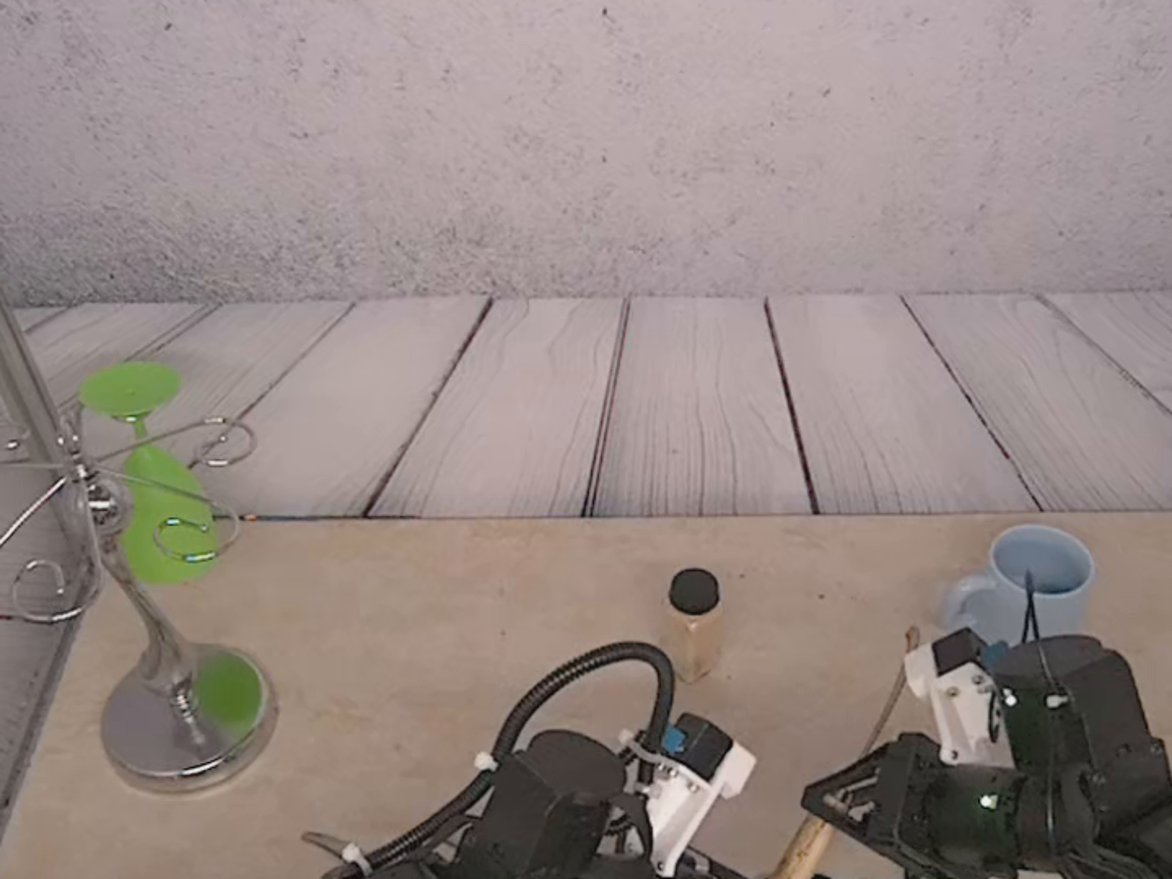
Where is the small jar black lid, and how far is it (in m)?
(694, 590), 1.055 m
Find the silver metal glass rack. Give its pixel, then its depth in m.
(179, 715), 1.070 m
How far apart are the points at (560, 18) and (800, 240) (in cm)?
26.9
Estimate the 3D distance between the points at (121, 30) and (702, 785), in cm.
69.5
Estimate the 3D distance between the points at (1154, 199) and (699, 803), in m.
0.666
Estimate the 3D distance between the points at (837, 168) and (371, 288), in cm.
40.7
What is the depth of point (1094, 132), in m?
0.971
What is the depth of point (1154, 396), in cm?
116.5
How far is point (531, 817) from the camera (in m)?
0.620
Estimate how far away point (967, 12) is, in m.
0.900
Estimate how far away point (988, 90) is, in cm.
94.2
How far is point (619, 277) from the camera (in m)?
1.070
